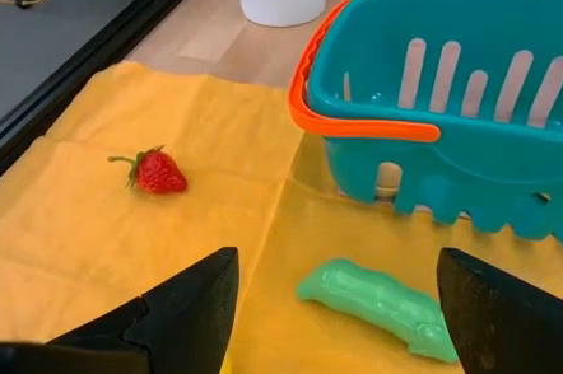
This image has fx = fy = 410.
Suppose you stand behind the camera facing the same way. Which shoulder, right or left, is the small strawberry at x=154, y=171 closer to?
left
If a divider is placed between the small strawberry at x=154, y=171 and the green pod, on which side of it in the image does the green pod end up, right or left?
right
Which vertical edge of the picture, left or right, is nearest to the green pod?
right
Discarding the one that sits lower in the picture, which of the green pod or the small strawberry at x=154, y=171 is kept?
the small strawberry
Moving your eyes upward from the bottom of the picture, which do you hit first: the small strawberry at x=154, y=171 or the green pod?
the green pod
